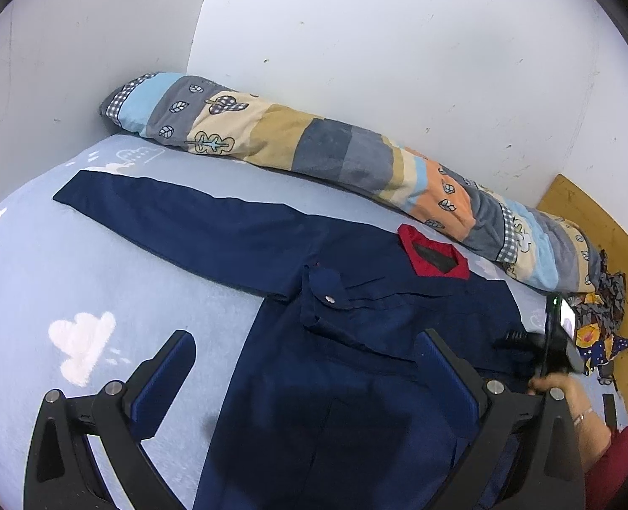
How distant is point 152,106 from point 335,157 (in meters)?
0.497

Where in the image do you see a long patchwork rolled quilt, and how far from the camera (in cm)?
(338, 154), 54.6 cm

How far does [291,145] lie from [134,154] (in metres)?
0.396

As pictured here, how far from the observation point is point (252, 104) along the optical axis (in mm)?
555

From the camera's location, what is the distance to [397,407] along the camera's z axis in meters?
0.227

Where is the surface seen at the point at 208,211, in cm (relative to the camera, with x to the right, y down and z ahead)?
(-17.6, -7.3, 40.1)

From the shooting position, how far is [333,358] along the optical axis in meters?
0.255

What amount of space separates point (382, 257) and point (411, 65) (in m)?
0.882

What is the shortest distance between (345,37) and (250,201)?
834mm

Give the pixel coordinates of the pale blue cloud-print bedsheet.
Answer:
(44, 284)

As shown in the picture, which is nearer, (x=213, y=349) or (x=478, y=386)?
(x=478, y=386)

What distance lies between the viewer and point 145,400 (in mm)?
59

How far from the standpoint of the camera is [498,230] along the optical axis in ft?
1.850

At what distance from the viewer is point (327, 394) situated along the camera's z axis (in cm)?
22.3

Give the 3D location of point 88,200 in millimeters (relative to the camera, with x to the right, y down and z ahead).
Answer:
(-390, -96, 314)

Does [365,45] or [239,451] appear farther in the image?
[365,45]

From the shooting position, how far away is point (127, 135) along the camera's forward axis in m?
0.558

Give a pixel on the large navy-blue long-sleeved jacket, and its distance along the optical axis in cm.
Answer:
(359,352), 27.0 cm

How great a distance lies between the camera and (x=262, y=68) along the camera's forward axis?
0.848 m

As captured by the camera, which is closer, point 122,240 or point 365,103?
point 122,240
